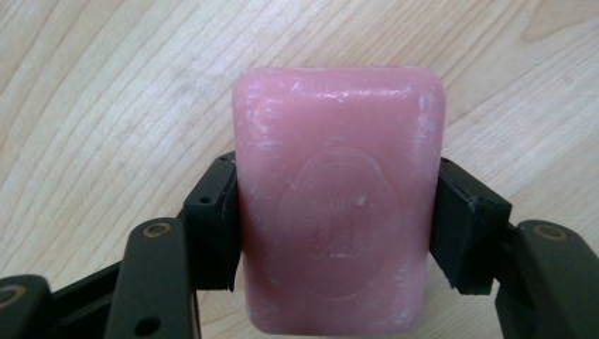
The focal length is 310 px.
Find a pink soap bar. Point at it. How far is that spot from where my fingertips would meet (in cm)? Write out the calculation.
Where the fingertips would meet: at (325, 190), depth ≈ 11.4 cm
Pink soap bar: at (339, 126), depth ≈ 6.6 cm
Forward = object depth - fingertip depth = 6.6 - 11.4 = -4.8 cm
Right of the fingertips ≈ -0.1 cm
Down from the fingertips ≈ -1.7 cm
Straight-line distance = √(forward² + right² + down²) = √((-4.8)² + (-0.1)² + (-1.7)²) = 5.1 cm
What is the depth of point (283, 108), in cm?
6.5
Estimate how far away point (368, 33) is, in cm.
11.2
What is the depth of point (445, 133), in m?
0.120
